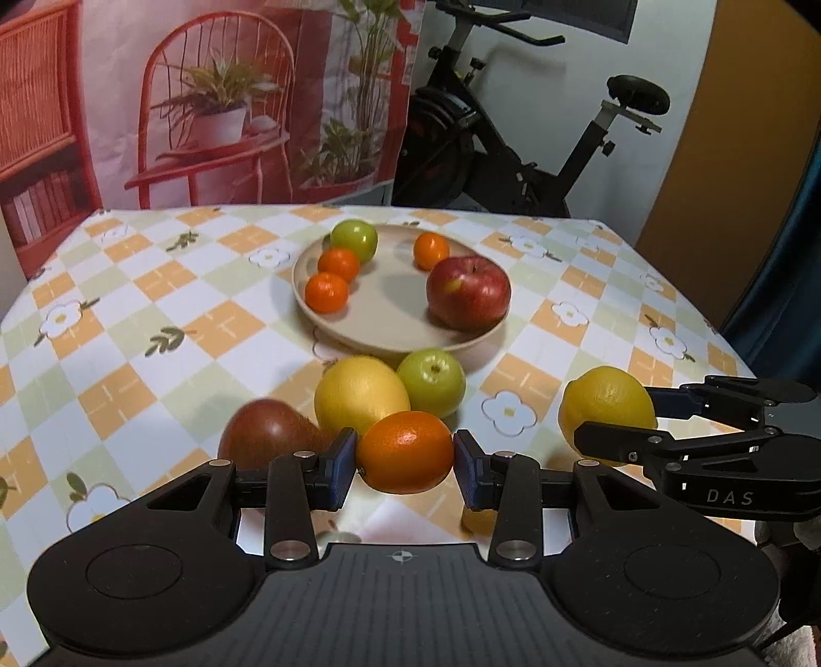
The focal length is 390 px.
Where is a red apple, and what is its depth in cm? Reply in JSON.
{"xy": [468, 290], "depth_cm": 28.8}
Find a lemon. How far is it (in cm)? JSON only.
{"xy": [605, 394], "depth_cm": 18.9}
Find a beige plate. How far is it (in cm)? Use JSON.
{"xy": [383, 318], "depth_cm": 33.0}
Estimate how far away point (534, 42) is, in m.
1.02
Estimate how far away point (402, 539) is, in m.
0.20
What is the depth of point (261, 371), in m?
0.27
